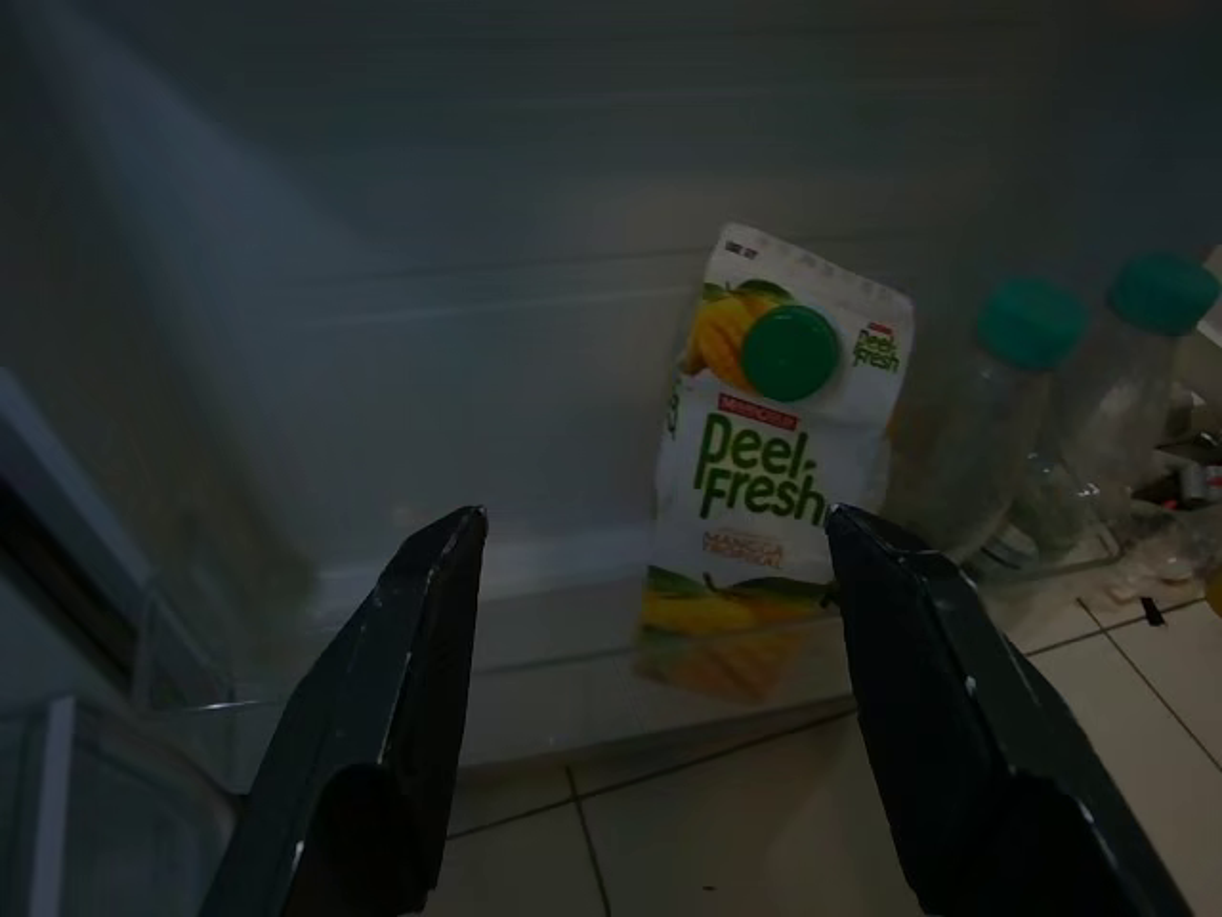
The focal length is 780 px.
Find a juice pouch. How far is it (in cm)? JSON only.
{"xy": [791, 367], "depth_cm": 21.0}
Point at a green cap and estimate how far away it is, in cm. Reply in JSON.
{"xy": [1159, 295], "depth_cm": 23.7}
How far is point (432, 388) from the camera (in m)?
0.295
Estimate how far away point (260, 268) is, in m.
0.244
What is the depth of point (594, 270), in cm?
27.1
